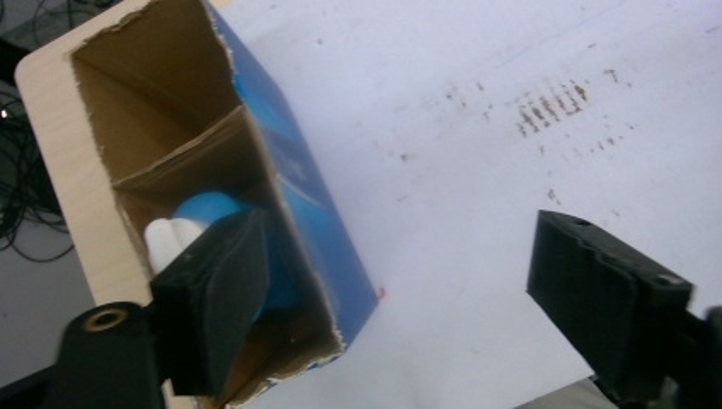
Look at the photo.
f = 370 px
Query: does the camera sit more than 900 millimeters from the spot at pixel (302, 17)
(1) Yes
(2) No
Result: 2
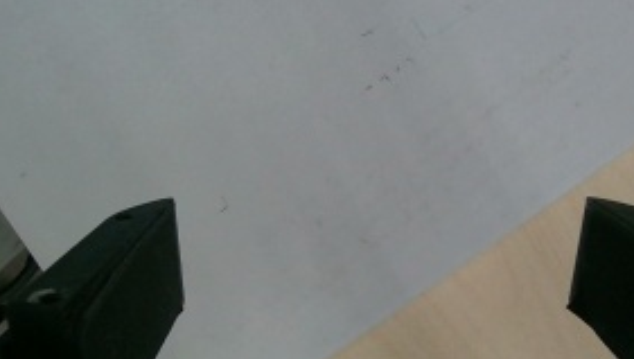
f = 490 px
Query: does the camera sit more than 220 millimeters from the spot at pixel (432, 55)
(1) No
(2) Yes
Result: 2
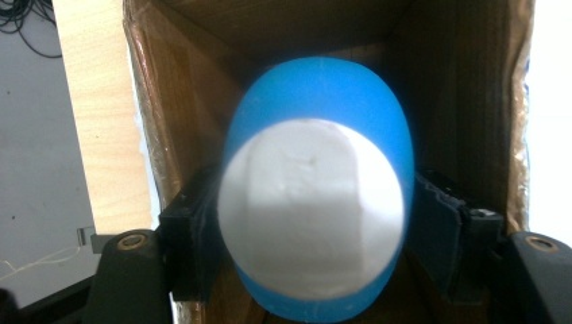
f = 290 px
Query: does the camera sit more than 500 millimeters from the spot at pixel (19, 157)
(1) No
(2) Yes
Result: 2
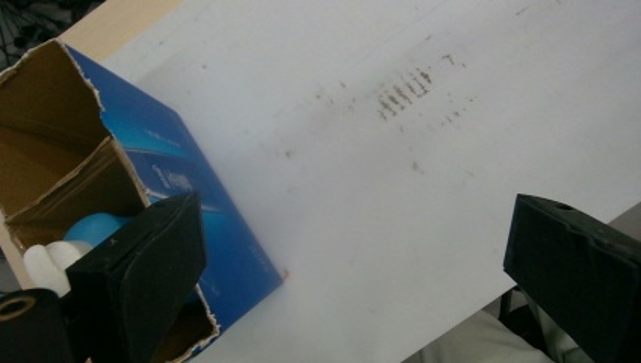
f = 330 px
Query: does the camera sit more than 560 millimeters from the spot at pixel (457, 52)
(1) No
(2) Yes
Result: 1
